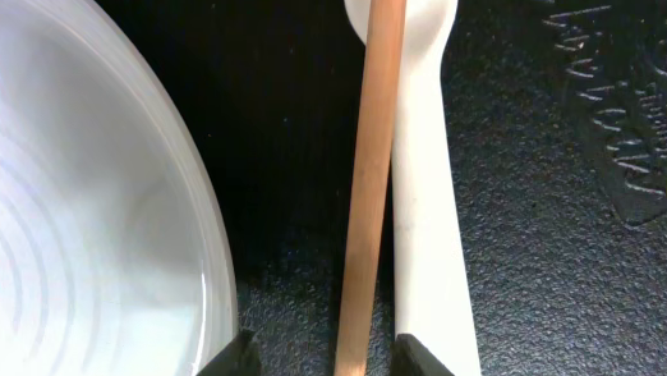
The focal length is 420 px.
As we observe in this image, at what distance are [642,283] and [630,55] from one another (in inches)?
2.26

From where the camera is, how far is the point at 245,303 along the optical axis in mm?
113

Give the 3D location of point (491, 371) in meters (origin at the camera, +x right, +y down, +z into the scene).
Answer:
(0.043, 0.050, 0.111)

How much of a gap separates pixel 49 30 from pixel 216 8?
41 millimetres

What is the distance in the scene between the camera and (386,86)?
0.090 meters

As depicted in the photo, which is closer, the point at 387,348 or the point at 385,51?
the point at 385,51

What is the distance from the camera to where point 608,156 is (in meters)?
0.104

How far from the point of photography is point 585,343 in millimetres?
109

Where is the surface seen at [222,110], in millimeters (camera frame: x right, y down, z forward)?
(-29, -20, 108)

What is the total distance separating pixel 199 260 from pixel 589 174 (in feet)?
0.334

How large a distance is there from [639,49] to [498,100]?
0.035 meters

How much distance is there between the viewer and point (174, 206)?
0.106 meters

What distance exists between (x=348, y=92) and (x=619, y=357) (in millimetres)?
100

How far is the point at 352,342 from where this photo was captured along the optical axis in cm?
10.0

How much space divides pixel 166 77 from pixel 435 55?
2.66 inches

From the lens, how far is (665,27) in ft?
0.330

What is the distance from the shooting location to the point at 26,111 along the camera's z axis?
0.105 meters

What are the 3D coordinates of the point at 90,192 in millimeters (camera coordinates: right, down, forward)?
(-64, 1, 107)

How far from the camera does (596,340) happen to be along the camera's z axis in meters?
0.109
